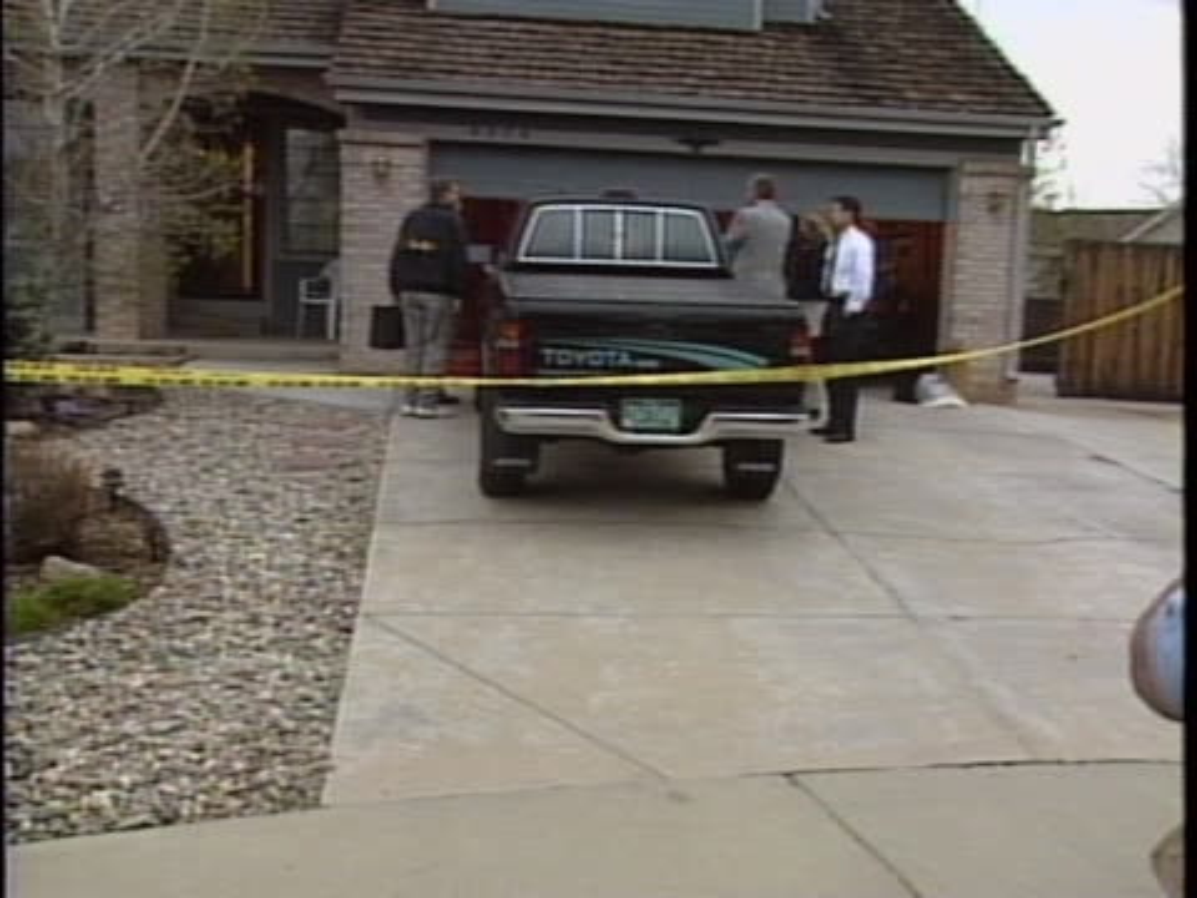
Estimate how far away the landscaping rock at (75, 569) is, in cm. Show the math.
Opposite edges: (38, 573), (104, 573)
True span ≈ 28.2 cm
Apparent span = 104 - 38 = 66 px
Focal length ≈ 1650 px
Distance from the camera = focal length · true span / apparent span = 1650 · 28.2 / 66 = 705.0 cm
